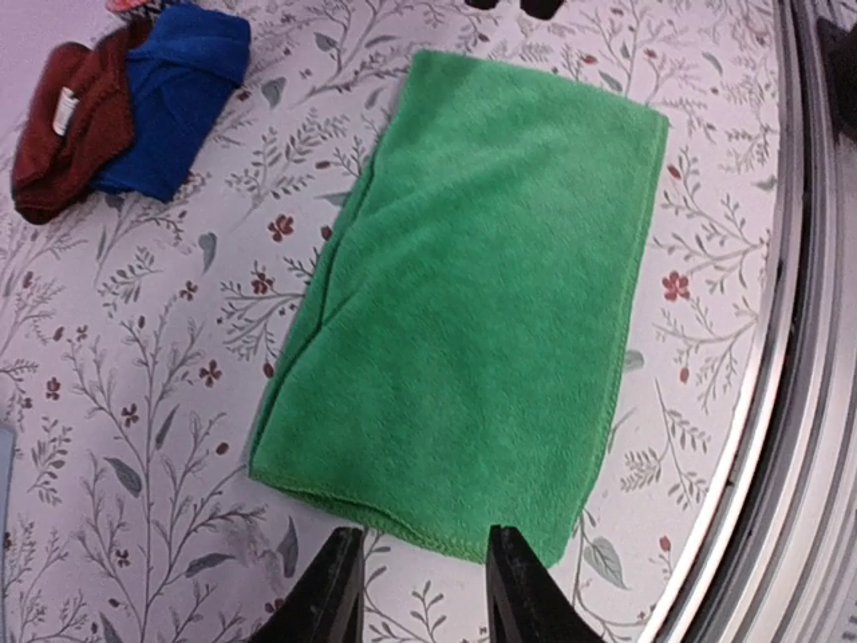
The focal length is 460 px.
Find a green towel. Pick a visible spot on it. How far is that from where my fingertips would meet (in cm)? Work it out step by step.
Where the fingertips would meet: pixel (426, 546), depth ≈ 9.4 cm
Green towel: pixel (438, 407), depth ≈ 20.2 cm
Ahead = object depth - fingertip depth = 20.2 - 9.4 = 10.8 cm
Right of the fingertips ≈ 0.6 cm
Down from the fingertips ≈ -1.0 cm
Total distance = √(ahead² + right² + down²) = √(10.8² + 0.6² + (-1.0)²) = 10.9 cm
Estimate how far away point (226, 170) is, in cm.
27.4
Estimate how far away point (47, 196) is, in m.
0.236
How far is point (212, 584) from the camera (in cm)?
19.5
